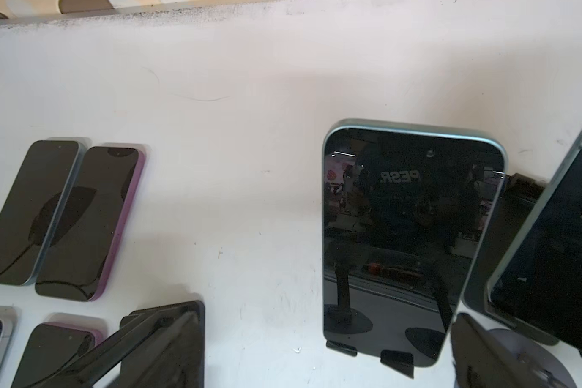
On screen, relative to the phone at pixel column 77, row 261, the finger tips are lower.
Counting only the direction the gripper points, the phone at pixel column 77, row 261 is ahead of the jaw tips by 0.150 m.
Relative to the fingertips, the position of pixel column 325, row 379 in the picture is lower.
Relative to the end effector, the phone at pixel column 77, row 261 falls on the left.
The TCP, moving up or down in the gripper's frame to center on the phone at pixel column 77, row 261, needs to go 0.116 m down.
